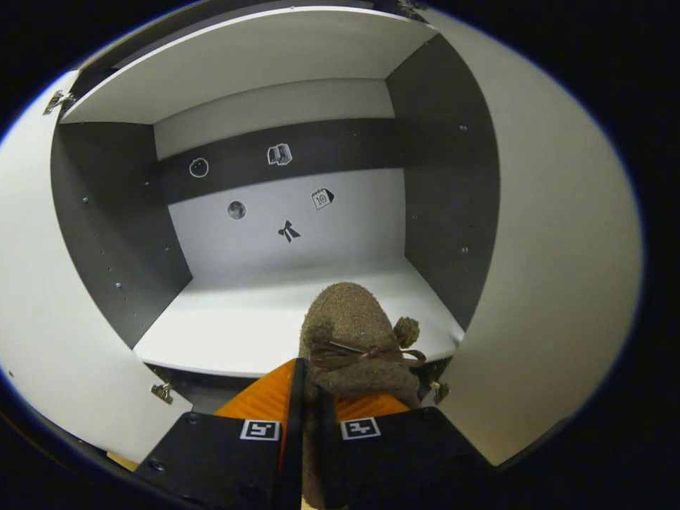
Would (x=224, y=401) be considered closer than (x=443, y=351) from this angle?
No

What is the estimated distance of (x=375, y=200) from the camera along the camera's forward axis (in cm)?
44.2

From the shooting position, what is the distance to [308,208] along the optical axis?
438 mm

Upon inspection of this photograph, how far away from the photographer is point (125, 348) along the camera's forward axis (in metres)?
0.186

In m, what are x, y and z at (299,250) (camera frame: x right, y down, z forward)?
(-0.085, -0.011, 0.478)

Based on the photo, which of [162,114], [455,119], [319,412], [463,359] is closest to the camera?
[319,412]

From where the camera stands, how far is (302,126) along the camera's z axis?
359 mm

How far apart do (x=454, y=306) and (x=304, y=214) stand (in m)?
0.330

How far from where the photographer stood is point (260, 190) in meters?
0.408

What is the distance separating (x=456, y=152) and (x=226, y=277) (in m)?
0.513

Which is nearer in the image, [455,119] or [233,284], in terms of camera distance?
[455,119]

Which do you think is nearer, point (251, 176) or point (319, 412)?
point (319, 412)

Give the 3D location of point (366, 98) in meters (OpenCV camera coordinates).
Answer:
(0.067, -0.343, 0.341)

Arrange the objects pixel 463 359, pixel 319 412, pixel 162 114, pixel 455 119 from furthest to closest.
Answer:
pixel 162 114, pixel 463 359, pixel 455 119, pixel 319 412

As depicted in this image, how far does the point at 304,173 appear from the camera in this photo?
0.404 meters

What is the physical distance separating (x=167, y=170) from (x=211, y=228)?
7.35 inches

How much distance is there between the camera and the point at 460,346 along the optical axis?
9.24 inches

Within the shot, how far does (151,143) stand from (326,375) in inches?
21.93

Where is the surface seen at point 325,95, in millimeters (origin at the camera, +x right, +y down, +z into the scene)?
(-12, -345, 332)

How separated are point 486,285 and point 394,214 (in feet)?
0.982

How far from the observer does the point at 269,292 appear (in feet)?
1.316

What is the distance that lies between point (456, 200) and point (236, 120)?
16.24 inches

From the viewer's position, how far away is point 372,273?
1.449ft
